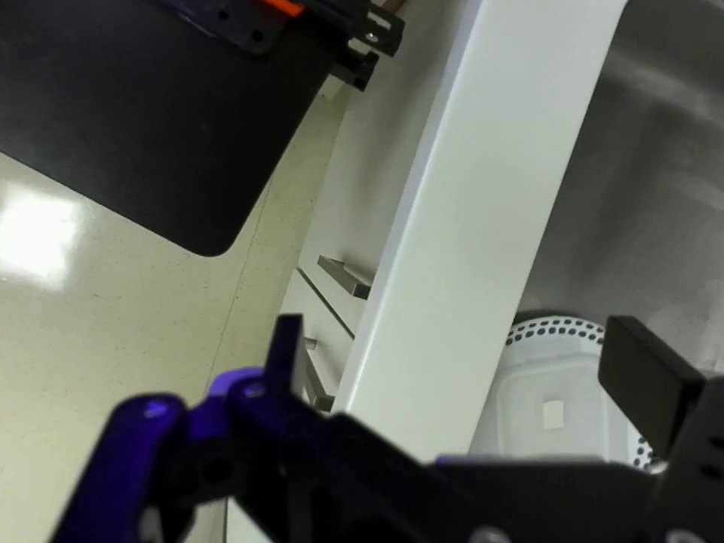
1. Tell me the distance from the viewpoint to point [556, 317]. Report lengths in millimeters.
605 millimeters
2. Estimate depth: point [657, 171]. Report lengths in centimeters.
59.7 centimeters
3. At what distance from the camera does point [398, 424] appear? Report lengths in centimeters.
41.7 centimeters
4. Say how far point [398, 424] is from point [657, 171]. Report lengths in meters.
0.404 meters
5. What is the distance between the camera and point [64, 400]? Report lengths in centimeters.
122.9 centimeters
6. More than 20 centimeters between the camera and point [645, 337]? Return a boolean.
false
